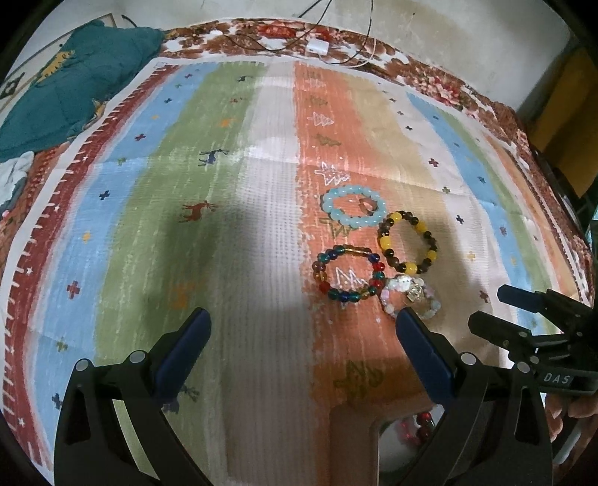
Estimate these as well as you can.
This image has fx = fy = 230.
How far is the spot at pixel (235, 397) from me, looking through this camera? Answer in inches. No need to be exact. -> Depth: 5 in.
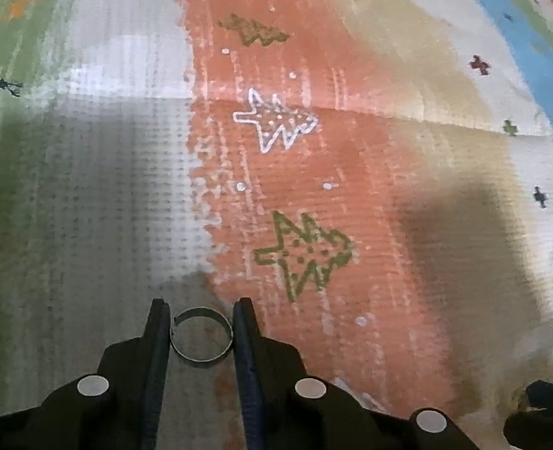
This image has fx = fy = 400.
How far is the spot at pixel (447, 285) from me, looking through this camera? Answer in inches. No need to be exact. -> Depth: 7 in.
